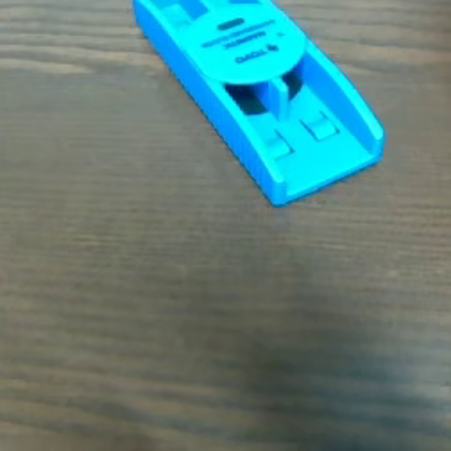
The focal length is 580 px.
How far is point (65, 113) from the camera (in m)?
0.27
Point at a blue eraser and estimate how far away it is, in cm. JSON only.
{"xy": [285, 110], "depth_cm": 24.3}
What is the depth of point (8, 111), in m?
0.27
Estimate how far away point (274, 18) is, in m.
0.25
